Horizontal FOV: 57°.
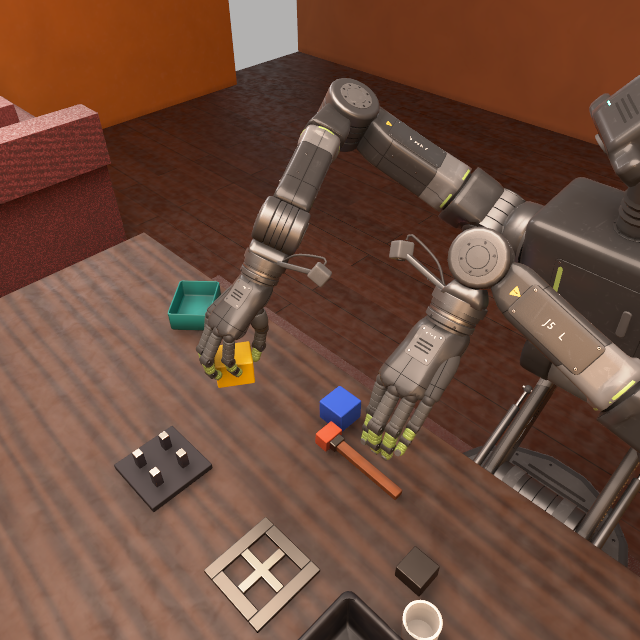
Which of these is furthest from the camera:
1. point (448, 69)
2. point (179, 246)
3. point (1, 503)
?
point (448, 69)

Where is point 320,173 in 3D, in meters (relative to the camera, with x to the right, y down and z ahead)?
(0.001, -0.225, 0.902)

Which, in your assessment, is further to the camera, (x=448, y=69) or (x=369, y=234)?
(x=448, y=69)

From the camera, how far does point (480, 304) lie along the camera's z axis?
64.9 cm

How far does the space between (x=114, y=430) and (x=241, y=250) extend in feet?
5.98

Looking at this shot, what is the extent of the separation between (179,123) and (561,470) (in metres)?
3.44

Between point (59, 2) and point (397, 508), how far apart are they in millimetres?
3676

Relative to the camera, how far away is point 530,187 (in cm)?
335.1

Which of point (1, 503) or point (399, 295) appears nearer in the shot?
point (1, 503)

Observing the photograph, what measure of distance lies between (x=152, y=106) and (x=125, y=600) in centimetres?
392.7

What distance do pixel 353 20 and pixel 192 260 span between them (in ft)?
9.50

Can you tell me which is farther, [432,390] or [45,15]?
[45,15]

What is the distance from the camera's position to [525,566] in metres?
0.95

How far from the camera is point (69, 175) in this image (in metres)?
2.52

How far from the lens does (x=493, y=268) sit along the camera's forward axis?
635mm

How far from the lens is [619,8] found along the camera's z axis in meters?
3.31

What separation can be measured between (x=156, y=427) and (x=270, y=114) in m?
3.44

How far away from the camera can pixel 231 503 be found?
3.421 ft

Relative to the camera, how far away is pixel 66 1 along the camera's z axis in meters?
3.48

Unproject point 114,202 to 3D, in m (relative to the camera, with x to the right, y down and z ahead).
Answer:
(-0.978, -0.559, 2.796)

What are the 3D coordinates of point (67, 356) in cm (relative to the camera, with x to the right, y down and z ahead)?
(-57.0, 8.2, 132.6)

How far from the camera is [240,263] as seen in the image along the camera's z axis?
9.249 feet

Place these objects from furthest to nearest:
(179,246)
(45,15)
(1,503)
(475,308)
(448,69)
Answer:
(448,69)
(45,15)
(179,246)
(1,503)
(475,308)
